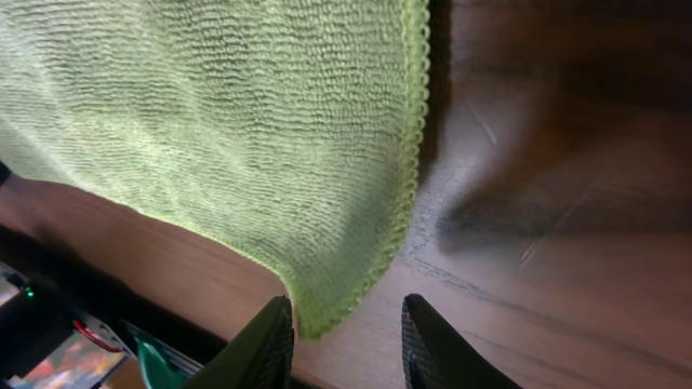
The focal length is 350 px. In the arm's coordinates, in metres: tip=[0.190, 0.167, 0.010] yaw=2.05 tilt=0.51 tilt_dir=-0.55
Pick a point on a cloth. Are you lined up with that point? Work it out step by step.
Cloth: at (222, 111)
Where the gripper would land: (345, 314)
Gap right in the picture ≈ -0.050 m
Gap up in the picture ≈ 0.041 m
Picture right, in the arm's axes = (cos(yaw), sin(yaw)) = (cos(2.05), sin(2.05)) = (-0.461, 0.887)
Picture up, in the arm's axes = (-sin(yaw), cos(yaw)) = (-0.887, -0.461)
Move = gap right × picture right + gap up × picture up = -0.050 × (-0.461, 0.887) + 0.041 × (-0.887, -0.461) = (-0.013, -0.063) m
Goal = tip + move = (0.190, 0.167) + (-0.013, -0.063) = (0.177, 0.104) m
Distance to move = √((-0.013)² + (-0.063)²) = 0.064 m
Lined up (within 0.02 m)? 0.064 ≥ 0.02, so no
